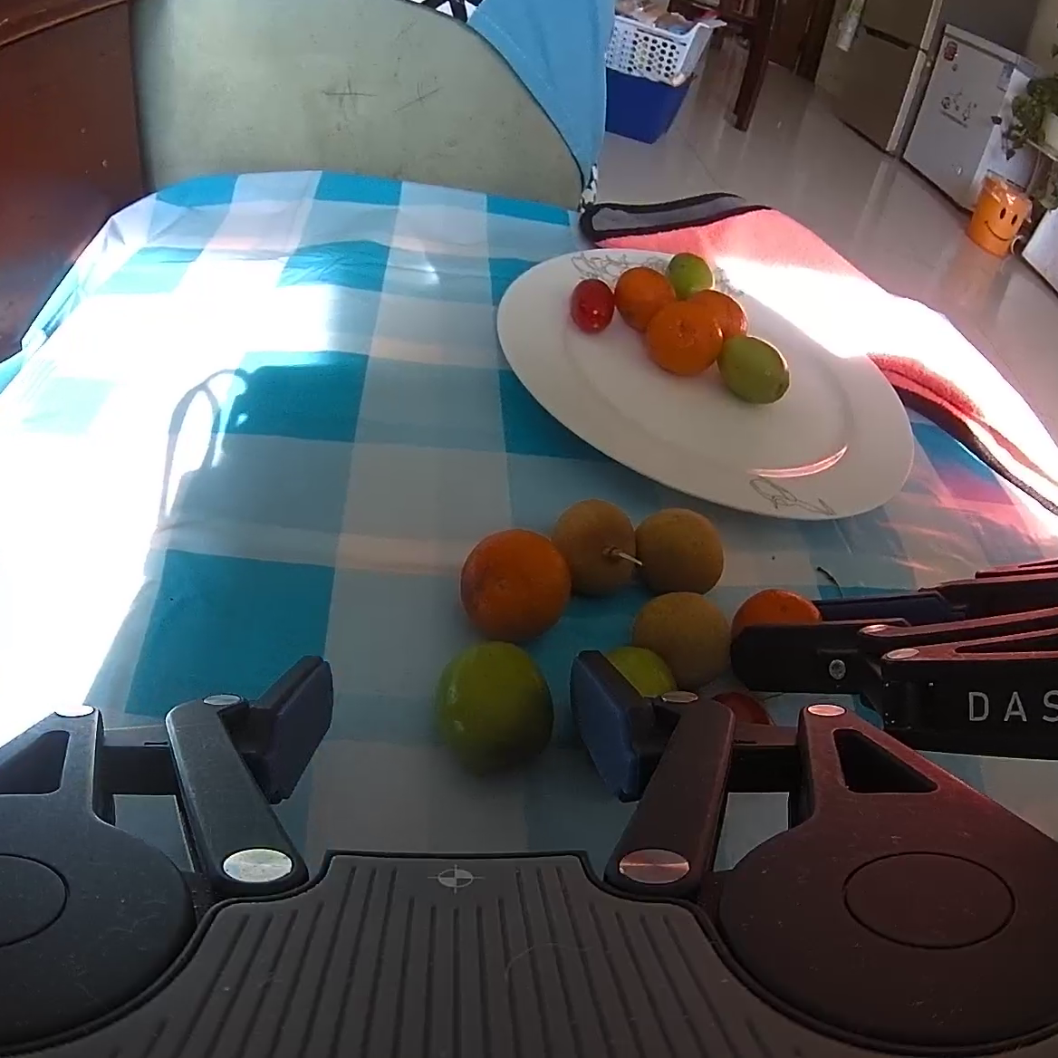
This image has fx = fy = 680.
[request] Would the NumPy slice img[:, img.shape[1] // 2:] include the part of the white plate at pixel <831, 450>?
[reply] yes
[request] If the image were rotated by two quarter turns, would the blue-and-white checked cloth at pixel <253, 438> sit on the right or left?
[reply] right
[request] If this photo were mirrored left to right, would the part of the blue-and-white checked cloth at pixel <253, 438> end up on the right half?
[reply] yes
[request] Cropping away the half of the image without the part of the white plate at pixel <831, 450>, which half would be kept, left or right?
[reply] right
